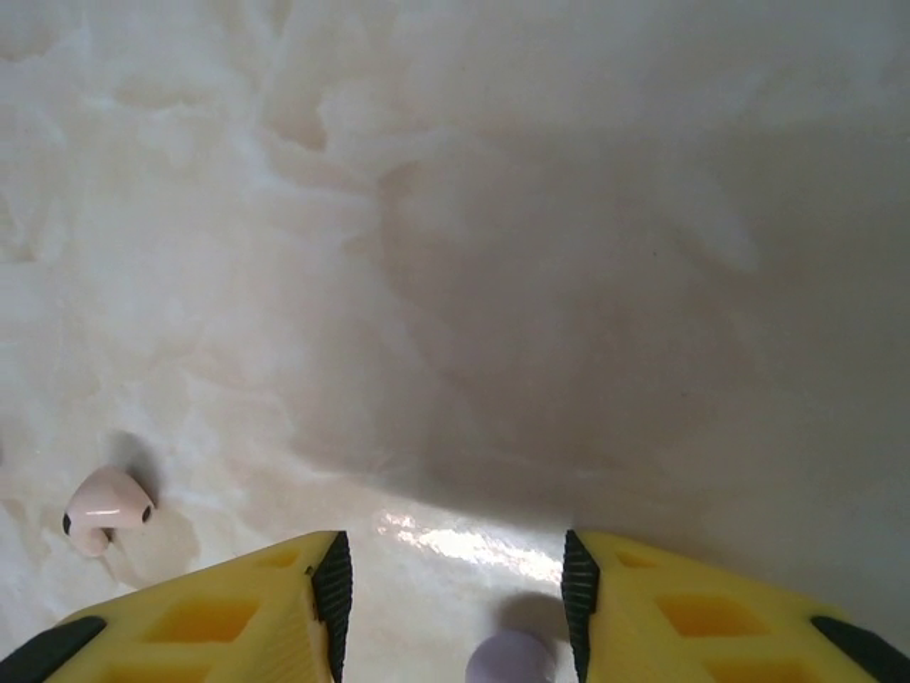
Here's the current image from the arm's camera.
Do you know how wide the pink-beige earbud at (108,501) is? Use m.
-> 0.013 m.
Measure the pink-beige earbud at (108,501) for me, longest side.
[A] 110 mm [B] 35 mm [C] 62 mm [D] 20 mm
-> [D]
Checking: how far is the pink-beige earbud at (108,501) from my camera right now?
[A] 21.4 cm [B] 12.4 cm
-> [B]
